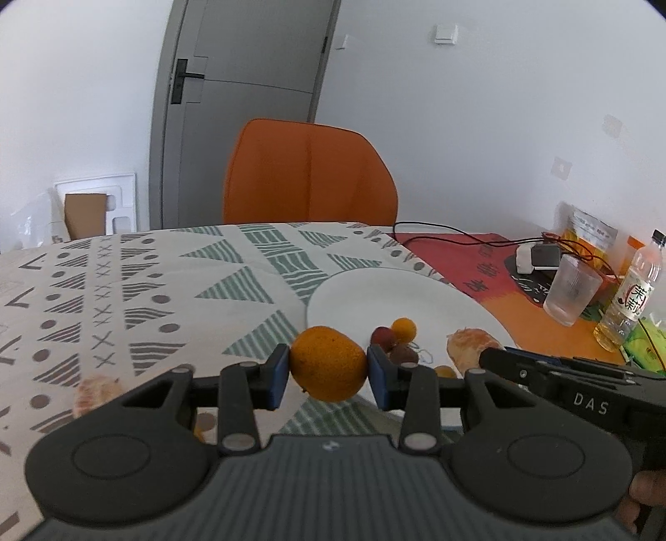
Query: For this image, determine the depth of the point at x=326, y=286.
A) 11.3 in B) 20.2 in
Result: A
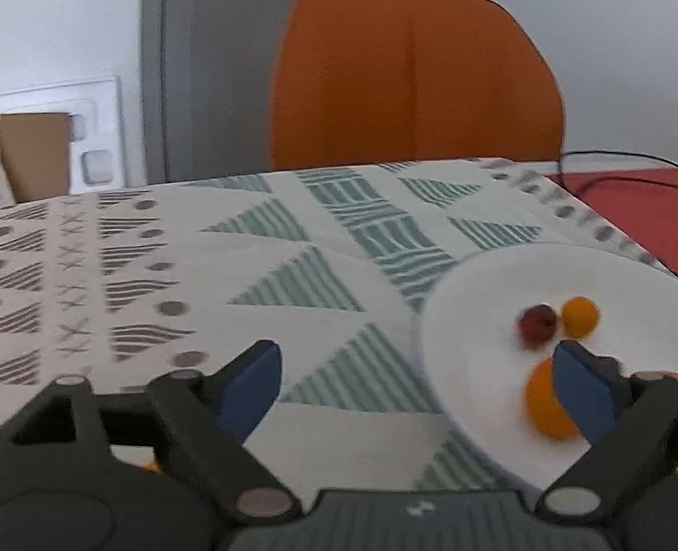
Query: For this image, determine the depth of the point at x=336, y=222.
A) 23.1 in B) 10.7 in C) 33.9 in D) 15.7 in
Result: D
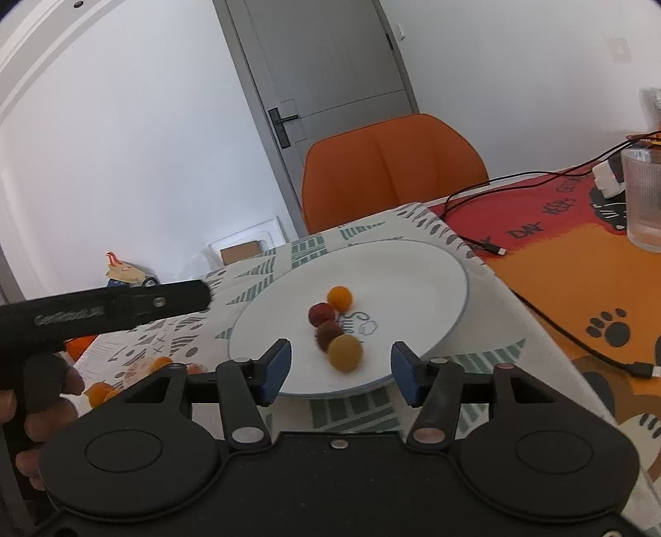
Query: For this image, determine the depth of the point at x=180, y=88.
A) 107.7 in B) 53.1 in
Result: B
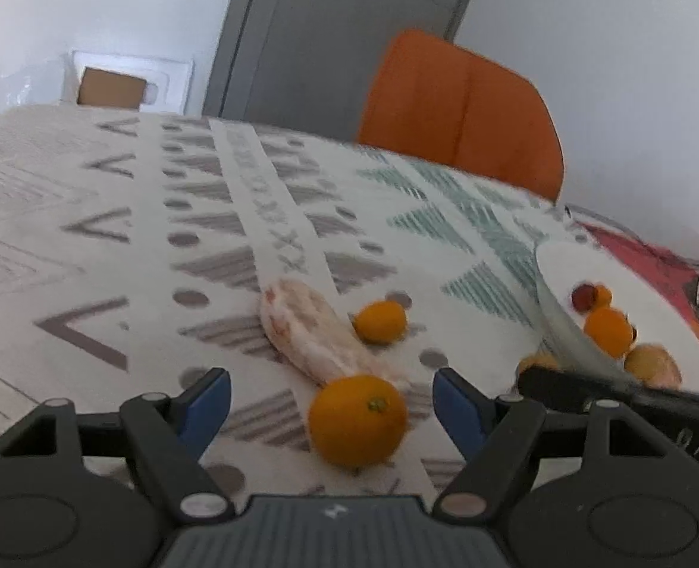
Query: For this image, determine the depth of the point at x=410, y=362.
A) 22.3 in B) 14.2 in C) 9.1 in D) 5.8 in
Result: C
